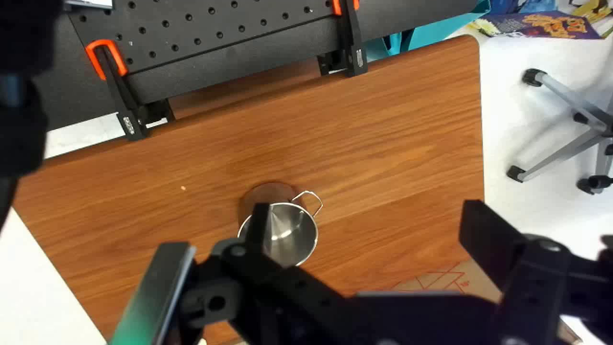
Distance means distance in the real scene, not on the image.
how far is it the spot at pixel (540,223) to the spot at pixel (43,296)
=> 203.4 cm
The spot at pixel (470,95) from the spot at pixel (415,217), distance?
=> 18.6 cm
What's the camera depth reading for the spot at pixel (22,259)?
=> 119.9 cm
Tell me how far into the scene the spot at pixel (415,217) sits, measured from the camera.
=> 52.1 cm
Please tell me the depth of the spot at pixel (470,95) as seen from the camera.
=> 46.0 cm
